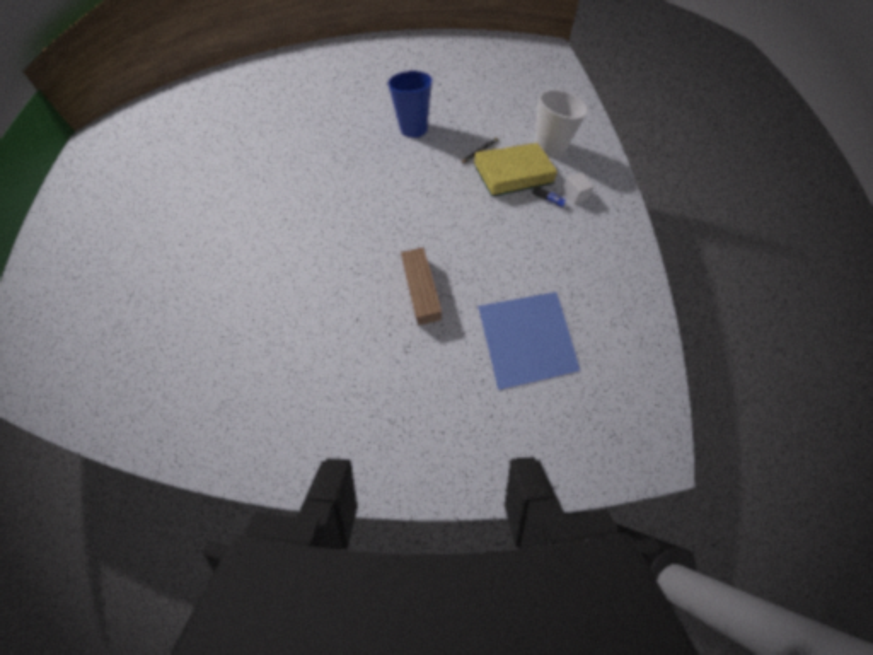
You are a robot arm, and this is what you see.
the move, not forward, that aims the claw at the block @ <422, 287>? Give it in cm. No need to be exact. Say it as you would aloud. Left one centimetre / up three centimetres.
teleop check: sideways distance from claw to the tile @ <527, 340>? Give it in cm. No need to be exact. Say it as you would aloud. Right twelve centimetres.
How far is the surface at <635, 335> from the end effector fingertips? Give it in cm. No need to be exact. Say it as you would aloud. Forty centimetres.
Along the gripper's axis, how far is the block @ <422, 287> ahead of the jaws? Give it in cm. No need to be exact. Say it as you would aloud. Thirty centimetres.
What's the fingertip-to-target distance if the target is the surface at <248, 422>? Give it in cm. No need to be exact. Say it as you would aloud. Thirty-six centimetres.
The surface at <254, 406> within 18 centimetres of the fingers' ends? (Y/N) N.
